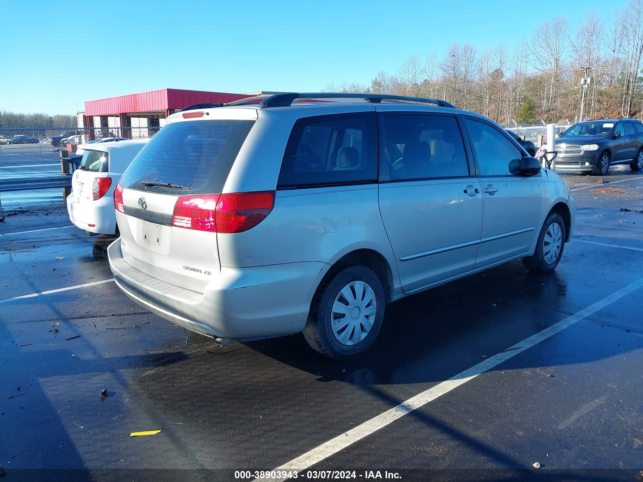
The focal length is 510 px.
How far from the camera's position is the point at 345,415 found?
3.31 meters

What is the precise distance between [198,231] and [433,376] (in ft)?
6.56

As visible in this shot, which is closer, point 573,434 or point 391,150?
point 573,434

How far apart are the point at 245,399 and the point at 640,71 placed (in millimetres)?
58911

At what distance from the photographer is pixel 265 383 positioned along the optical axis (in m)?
3.76

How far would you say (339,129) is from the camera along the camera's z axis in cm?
396

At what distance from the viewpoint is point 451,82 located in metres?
50.0

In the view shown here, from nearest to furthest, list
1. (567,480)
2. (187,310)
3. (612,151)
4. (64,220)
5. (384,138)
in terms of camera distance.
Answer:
(567,480), (187,310), (384,138), (64,220), (612,151)

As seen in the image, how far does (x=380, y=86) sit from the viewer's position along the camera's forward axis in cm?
5719

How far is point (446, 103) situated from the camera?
5141 millimetres

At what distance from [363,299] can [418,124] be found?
5.59 feet

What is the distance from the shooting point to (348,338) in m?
3.99

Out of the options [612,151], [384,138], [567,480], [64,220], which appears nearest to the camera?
[567,480]

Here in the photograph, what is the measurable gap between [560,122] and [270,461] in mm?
55496

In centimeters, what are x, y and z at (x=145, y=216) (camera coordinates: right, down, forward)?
(-132, -18, 387)

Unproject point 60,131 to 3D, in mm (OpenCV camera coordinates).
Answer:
(-8640, -3624, 17031)

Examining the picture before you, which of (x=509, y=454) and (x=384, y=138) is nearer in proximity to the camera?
(x=509, y=454)

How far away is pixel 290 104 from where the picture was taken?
3.87 meters

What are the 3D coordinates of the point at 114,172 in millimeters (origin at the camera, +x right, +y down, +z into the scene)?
(-3040, -1007, 7562)

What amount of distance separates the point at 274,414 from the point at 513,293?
133 inches

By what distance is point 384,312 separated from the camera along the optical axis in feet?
15.8

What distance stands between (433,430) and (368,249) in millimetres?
1456
